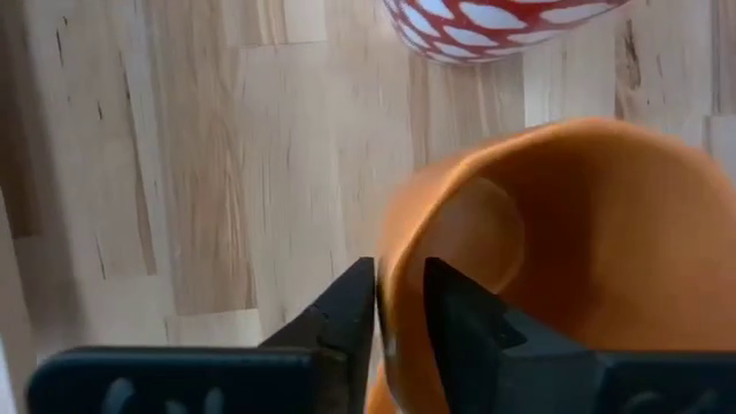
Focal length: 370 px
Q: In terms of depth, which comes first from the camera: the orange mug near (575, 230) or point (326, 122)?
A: Looks like the orange mug near (575, 230).
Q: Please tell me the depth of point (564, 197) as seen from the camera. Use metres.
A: That's 0.131 m.
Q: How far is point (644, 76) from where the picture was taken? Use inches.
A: That's 6.9 in.
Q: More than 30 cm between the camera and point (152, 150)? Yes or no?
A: no
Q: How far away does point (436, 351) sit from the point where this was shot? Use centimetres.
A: Around 8.9 cm.
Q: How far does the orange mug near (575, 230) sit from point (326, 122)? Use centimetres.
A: It's about 11.0 cm.
